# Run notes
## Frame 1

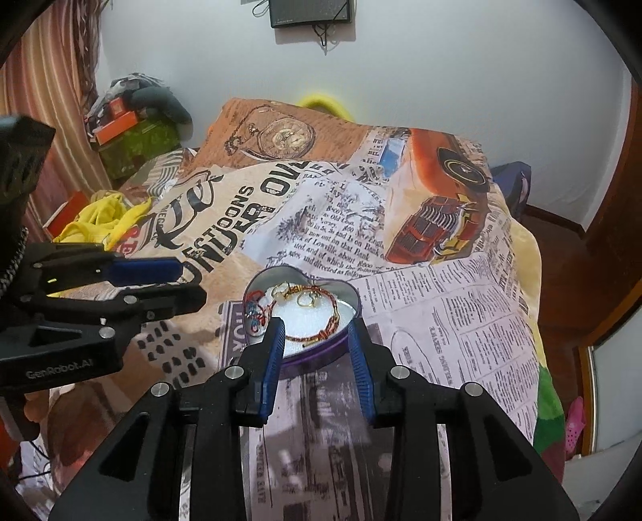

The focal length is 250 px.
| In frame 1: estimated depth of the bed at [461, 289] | 9 in |
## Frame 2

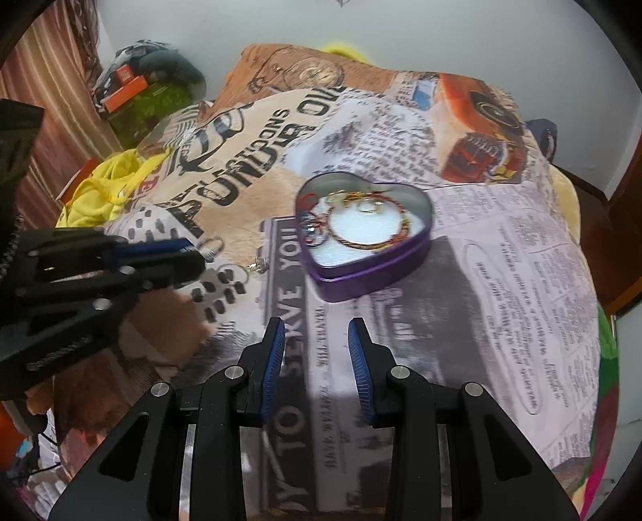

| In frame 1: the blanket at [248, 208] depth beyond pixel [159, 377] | 6 in |
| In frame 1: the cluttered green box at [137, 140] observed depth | 43 in |
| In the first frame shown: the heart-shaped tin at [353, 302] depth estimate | 8 in |
